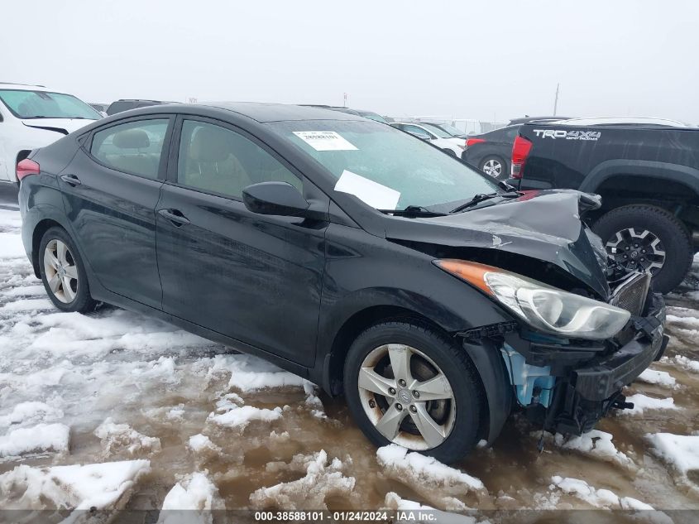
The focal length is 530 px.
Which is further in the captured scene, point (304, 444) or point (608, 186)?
point (608, 186)

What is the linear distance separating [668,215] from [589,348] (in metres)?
3.08

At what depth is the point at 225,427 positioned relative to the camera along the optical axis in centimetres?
267

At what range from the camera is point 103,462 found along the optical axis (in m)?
2.38

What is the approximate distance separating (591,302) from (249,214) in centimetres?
166

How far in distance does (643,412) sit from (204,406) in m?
2.41

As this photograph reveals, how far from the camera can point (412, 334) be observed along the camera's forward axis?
7.41 feet

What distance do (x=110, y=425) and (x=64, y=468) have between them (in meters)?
0.32

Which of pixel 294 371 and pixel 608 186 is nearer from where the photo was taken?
pixel 294 371

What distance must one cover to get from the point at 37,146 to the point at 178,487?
6.96 meters

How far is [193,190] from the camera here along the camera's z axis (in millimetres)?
3000

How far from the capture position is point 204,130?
3.04 m

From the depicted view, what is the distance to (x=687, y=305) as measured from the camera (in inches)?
183

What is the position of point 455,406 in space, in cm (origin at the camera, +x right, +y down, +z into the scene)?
(45, 61, 224)

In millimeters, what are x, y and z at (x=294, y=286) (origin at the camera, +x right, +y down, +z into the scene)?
(-274, 123, 2615)

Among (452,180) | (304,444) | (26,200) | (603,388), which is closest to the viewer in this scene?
(603,388)

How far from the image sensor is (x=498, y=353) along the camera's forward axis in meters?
2.17

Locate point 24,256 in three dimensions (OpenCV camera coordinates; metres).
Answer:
(-3.39, -0.06, 5.51)

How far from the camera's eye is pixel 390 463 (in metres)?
2.39

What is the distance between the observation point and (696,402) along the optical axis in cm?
305

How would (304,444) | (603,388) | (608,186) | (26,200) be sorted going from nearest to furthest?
(603,388), (304,444), (26,200), (608,186)

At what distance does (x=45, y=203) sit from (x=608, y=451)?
12.7 feet

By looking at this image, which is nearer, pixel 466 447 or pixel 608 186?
pixel 466 447
